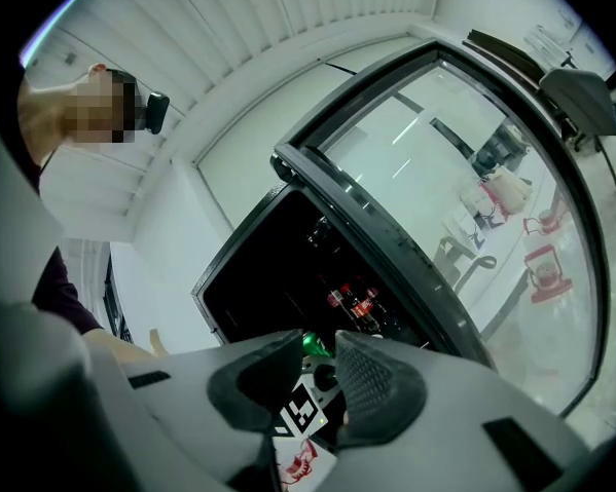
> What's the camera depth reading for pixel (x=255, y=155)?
45.4in.
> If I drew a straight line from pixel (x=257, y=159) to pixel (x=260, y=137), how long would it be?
9.6in.
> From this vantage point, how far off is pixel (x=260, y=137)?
46.0in.
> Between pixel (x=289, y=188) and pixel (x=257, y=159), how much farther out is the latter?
34.9in.
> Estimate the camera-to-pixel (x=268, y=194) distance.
10.4in.
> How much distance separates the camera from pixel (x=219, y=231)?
38.1in.
